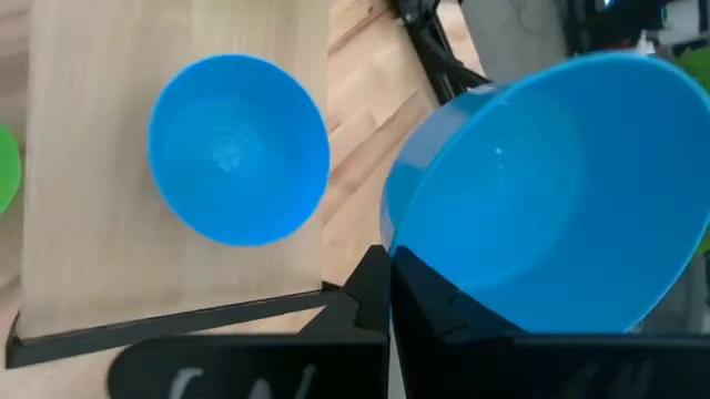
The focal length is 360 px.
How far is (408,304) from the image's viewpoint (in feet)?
0.259

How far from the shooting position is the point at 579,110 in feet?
0.453

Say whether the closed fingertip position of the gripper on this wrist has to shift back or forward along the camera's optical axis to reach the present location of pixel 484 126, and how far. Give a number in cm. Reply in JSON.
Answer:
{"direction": "forward", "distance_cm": 2.5}

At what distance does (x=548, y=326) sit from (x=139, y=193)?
0.238 meters

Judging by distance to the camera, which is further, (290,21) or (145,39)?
(290,21)

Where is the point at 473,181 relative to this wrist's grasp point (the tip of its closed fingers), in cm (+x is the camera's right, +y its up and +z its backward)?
(3.7, 2.8, -3.8)

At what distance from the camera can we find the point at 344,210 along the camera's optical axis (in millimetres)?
521

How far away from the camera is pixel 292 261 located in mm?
295

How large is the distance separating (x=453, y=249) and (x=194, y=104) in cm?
18.7

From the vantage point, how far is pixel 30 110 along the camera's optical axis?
0.192 m

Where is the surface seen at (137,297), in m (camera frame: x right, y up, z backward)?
(-0.139, -0.060, -0.225)

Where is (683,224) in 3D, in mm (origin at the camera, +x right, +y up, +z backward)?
(123, -8, -134)

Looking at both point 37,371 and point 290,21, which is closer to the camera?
point 37,371

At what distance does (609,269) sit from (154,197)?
0.253 meters

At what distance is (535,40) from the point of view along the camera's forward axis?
2967 mm

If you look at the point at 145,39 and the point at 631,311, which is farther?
the point at 145,39

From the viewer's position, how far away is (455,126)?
104 mm

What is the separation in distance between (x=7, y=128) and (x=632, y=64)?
406 millimetres

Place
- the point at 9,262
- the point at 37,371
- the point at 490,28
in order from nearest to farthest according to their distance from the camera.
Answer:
1. the point at 37,371
2. the point at 9,262
3. the point at 490,28

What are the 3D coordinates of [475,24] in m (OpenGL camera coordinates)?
(0.786, 1.194, -2.388)

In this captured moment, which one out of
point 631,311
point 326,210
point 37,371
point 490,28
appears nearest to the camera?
point 631,311

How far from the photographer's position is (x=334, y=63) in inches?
19.98

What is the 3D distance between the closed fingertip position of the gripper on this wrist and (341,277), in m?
0.420

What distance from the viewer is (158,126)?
0.197 m

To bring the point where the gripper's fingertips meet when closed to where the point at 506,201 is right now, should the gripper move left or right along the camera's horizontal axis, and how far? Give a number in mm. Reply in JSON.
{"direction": "right", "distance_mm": 55}

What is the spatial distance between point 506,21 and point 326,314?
3.141m

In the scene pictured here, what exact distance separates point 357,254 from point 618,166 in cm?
41.8
